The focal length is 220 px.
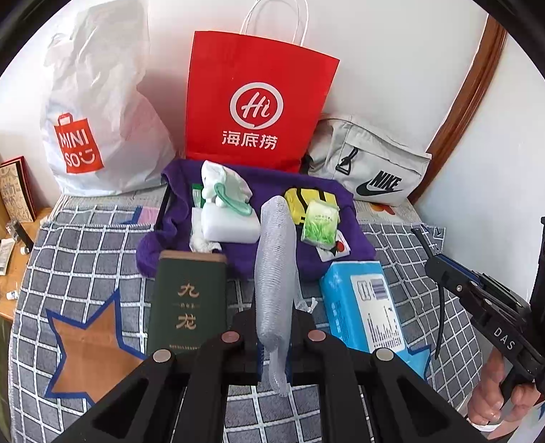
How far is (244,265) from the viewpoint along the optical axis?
0.882 ft

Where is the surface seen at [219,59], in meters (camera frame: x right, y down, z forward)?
(-0.076, -0.240, 0.253)

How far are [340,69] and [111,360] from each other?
641mm

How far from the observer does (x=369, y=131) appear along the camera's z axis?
39.6 cm

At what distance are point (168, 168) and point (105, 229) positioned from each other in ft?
0.48

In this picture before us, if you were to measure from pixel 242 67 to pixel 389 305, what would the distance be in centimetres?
39.9

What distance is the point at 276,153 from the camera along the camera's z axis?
1.308 feet

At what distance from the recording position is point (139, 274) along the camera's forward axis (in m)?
0.25

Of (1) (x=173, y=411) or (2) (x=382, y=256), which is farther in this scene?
(2) (x=382, y=256)

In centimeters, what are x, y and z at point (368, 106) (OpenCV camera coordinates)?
(24.2, -29.4, 46.7)

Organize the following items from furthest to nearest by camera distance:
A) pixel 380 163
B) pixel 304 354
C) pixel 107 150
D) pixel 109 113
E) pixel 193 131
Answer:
pixel 380 163 > pixel 193 131 > pixel 107 150 > pixel 109 113 > pixel 304 354

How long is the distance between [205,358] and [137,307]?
222 millimetres

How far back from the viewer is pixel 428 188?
63.7 centimetres

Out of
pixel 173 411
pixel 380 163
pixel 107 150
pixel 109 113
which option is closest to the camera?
pixel 173 411

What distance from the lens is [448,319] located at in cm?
32.5

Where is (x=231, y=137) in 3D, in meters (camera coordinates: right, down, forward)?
(-0.071, -0.147, 0.360)

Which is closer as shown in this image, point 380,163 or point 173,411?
point 173,411

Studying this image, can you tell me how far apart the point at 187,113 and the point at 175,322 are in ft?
1.02

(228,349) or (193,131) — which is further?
(193,131)

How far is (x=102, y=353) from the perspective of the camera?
0.17m

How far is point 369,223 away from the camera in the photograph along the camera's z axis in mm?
452

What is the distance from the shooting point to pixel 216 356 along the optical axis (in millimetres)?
63

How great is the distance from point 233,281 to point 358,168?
13.38 inches
